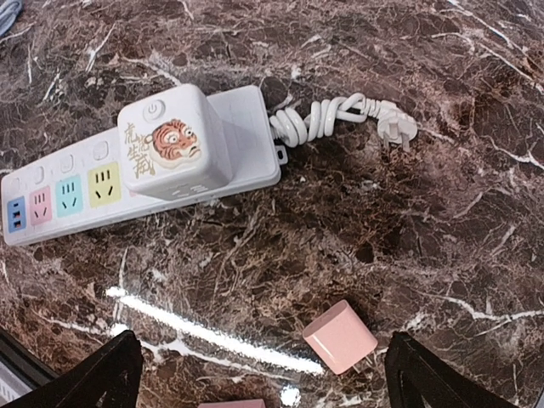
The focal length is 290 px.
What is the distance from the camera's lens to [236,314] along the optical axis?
22.8 centimetres

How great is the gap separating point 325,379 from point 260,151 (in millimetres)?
195

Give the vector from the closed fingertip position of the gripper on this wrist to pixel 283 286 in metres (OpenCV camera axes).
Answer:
(0.015, 0.014, 0.134)

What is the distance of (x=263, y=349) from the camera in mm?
223

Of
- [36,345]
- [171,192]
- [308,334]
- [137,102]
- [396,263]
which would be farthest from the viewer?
[36,345]

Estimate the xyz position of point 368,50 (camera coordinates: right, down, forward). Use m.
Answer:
(0.100, -0.148, 0.242)

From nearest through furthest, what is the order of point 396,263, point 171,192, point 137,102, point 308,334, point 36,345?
point 137,102
point 171,192
point 308,334
point 396,263
point 36,345

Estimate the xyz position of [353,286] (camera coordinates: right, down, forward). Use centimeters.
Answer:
(7.2, 6.6, 22.2)

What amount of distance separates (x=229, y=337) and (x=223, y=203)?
0.369 ft

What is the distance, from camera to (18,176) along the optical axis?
0.231m

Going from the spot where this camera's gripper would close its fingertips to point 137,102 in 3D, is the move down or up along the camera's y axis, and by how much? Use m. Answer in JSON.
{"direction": "up", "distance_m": 0.114}

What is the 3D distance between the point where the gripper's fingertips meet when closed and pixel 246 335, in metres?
0.144

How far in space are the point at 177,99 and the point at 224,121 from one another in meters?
0.062

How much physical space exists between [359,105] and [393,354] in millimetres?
193

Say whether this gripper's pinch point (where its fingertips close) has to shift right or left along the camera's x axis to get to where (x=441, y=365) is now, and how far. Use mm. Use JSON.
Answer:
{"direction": "right", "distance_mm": 52}

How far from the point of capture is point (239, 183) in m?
0.208

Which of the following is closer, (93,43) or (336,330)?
(336,330)

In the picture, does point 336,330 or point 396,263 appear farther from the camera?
point 396,263

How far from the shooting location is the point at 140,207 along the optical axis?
214 millimetres

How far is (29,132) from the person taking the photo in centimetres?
27.1

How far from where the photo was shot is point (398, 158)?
0.753 ft

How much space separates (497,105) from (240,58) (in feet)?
0.886

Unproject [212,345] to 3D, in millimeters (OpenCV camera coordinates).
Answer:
(-44, 120, 227)

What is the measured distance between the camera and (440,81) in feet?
0.763

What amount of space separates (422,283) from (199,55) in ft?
0.962

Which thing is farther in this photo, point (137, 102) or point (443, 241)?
point (443, 241)

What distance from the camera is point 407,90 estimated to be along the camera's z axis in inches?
9.24
